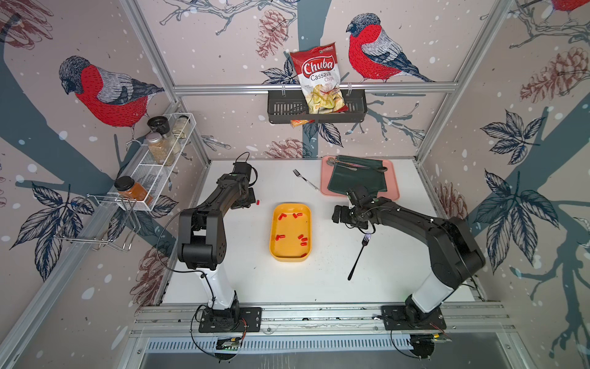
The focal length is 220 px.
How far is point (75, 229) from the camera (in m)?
0.57
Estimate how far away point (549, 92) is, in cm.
61.1
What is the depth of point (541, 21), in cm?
62.7
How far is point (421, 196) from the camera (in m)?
1.08
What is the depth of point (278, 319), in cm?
75.8
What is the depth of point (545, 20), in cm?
61.8
